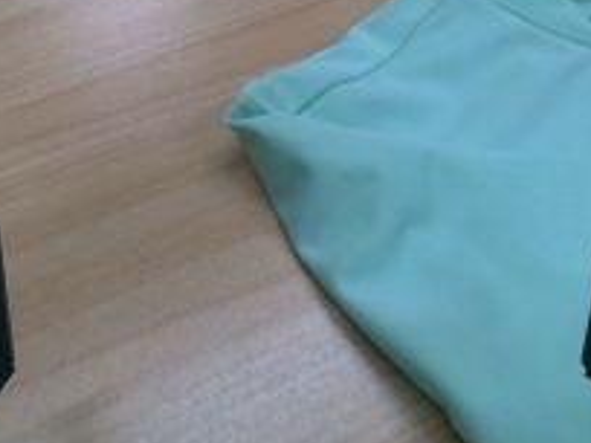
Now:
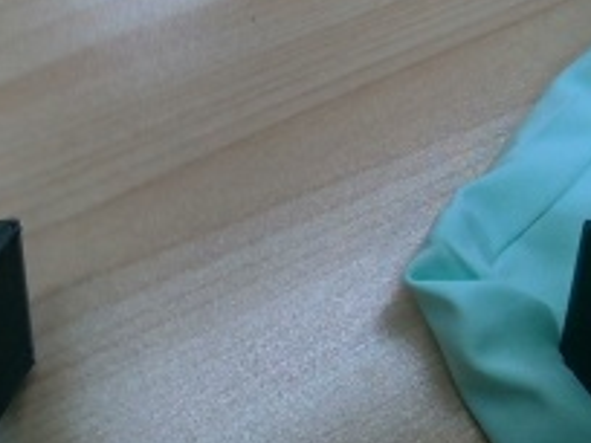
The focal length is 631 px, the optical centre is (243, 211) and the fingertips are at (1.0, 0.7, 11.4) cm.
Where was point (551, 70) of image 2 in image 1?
[353, 26]
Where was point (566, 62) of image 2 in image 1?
[360, 18]
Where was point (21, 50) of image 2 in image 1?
out of view
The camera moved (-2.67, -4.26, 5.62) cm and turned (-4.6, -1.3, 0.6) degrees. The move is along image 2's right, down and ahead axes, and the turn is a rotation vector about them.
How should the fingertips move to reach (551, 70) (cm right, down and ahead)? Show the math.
Match in image 1: (353, 26)
Lens distortion: small
With the camera's turn undone = (353, 26) rotated by (4.6, 1.3, -0.6) degrees = (369, -33)
Disparity in x = 369 - 551 = -182 px
Pixels from centre = 369 - 243 = 126 px
Depth = (focal length * move right - pixels from centre * move ahead) / disparity = (631 * (-2.67) - 126 * 5.62) / (-182) = (-1684.77 - 708.12) / (-182) = -2392.89 / (-182) = 13.1 cm
Right of the camera = (x - centre x) * depth / focal length = (551 - 243) * 13.1 / 631 = 6.4 cm
Down from the camera = (y - centre y) * depth / focal length = (70 - 211) * 13.1 / 631 = -2.9 cm
From the fingertips = (right, down, depth) - fingertips = (6.4, -2.9, 13.1) - (1.0, 0.7, 11.4) = (5.4, -3.6, 1.7) cm
Between the fingers? no
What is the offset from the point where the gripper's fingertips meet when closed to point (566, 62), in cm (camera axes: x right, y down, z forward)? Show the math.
Match in image 1: (360, 18)
Lens distortion: small
With the camera's turn undone = (360, 18) rotated by (4.6, 1.3, -0.6) degrees = (376, -41)
Disparity in x = 376 - 566 = -190 px
Pixels from centre = 376 - 243 = 133 px
Depth = (focal length * move right - pixels from centre * move ahead) / disparity = (631 * (-2.67) - 133 * 5.62) / (-190) = (-1684.77 - 747.46) / (-190) = -2432.23 / (-190) = 12.8 cm
Right of the camera = (x - centre x) * depth / focal length = (566 - 243) * 12.8 / 631 = 6.6 cm
Down from the camera = (y - centre y) * depth / focal length = (62 - 211) * 12.8 / 631 = -3.0 cm
From the fingertips = (right, down, depth) - fingertips = (6.6, -3.0, 12.8) - (1.0, 0.7, 11.4) = (5.6, -3.7, 1.4) cm
Between the fingers? no
